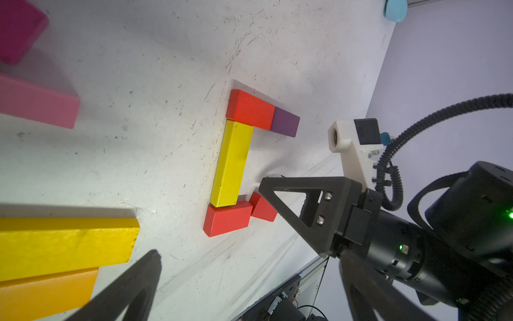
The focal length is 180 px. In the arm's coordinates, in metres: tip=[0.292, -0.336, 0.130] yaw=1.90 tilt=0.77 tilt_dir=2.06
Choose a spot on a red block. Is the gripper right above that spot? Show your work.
Red block: at (250, 110)
Where the gripper would land: (171, 185)
Error right in the picture ≈ 0.086 m
Error up in the picture ≈ 0.058 m
Picture right, in the arm's axes = (cos(yaw), sin(yaw)) = (cos(1.90), sin(1.90)) = (-0.323, 0.946)
Picture up, in the arm's axes = (-sin(yaw), cos(yaw)) = (-0.946, -0.323)
Move = error right × picture right + error up × picture up = 0.086 × (-0.323, 0.946) + 0.058 × (-0.946, -0.323) = (-0.083, 0.063) m
Goal = tip + move = (0.292, -0.336) + (-0.083, 0.063) = (0.209, -0.273) m
Distance to move = √((-0.083)² + 0.063²) = 0.104 m
Lined up (within 0.02 m)? 0.104 ≥ 0.02, so no
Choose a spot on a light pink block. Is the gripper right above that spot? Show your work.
Light pink block: at (43, 100)
Where the gripper would land: (171, 185)
Error right in the picture ≈ -0.060 m
Error up in the picture ≈ 0.076 m
Picture right, in the arm's axes = (cos(yaw), sin(yaw)) = (cos(1.90), sin(1.90)) = (-0.323, 0.946)
Picture up, in the arm's axes = (-sin(yaw), cos(yaw)) = (-0.946, -0.323)
Move = error right × picture right + error up × picture up = -0.060 × (-0.323, 0.946) + 0.076 × (-0.946, -0.323) = (-0.053, -0.081) m
Goal = tip + move = (0.292, -0.336) + (-0.053, -0.081) = (0.239, -0.417) m
Distance to move = √((-0.053)² + (-0.081)²) = 0.097 m
Lined up (within 0.02 m)? 0.097 ≥ 0.02, so no
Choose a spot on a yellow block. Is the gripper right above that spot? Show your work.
Yellow block: at (237, 132)
Where the gripper would land: (171, 185)
Error right in the picture ≈ 0.068 m
Error up in the picture ≈ 0.039 m
Picture right, in the arm's axes = (cos(yaw), sin(yaw)) = (cos(1.90), sin(1.90)) = (-0.323, 0.946)
Picture up, in the arm's axes = (-sin(yaw), cos(yaw)) = (-0.946, -0.323)
Move = error right × picture right + error up × picture up = 0.068 × (-0.323, 0.946) + 0.039 × (-0.946, -0.323) = (-0.059, 0.052) m
Goal = tip + move = (0.292, -0.336) + (-0.059, 0.052) = (0.233, -0.284) m
Distance to move = √((-0.059)² + 0.052²) = 0.079 m
Lined up (within 0.02 m)? 0.079 ≥ 0.02, so no
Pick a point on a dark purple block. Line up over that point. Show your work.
Dark purple block: at (286, 121)
Where the gripper would land: (171, 185)
Error right in the picture ≈ 0.151 m
Error up in the picture ≈ 0.040 m
Picture right, in the arm's axes = (cos(yaw), sin(yaw)) = (cos(1.90), sin(1.90)) = (-0.323, 0.946)
Picture up, in the arm's axes = (-sin(yaw), cos(yaw)) = (-0.946, -0.323)
Move = error right × picture right + error up × picture up = 0.151 × (-0.323, 0.946) + 0.040 × (-0.946, -0.323) = (-0.087, 0.130) m
Goal = tip + move = (0.292, -0.336) + (-0.087, 0.130) = (0.205, -0.206) m
Distance to move = √((-0.087)² + 0.130²) = 0.156 m
Lined up before the move (within 0.02 m)? 0.156 ≥ 0.02, so no
